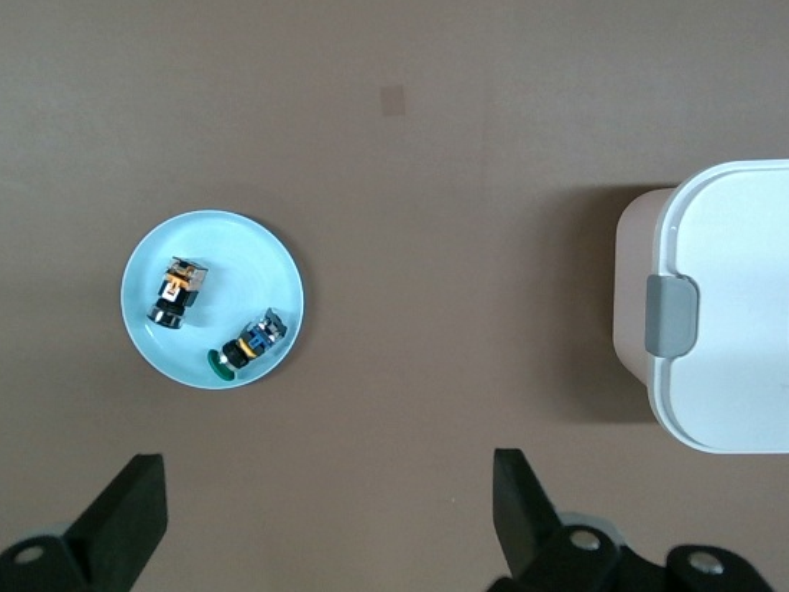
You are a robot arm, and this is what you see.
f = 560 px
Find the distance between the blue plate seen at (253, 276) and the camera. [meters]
0.579 m
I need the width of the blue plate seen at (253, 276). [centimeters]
18.4 cm
